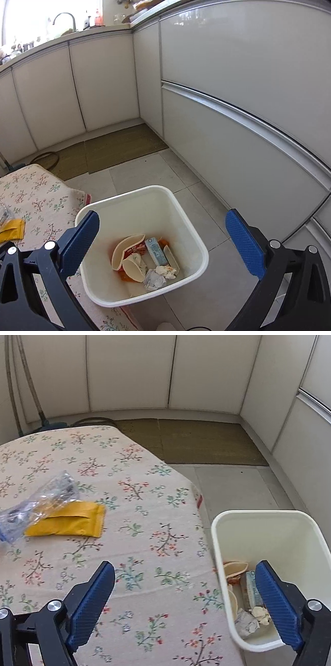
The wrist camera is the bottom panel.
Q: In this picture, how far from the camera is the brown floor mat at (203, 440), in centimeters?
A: about 95.0 cm
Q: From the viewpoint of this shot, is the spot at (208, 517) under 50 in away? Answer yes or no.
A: yes
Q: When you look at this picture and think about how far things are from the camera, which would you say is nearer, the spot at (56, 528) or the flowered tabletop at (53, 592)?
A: the flowered tabletop at (53, 592)
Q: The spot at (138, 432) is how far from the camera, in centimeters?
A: about 96.3 cm
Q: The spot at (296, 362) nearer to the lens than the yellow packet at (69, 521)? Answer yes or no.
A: no
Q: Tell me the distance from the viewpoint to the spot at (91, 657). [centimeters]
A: about 17.4 cm
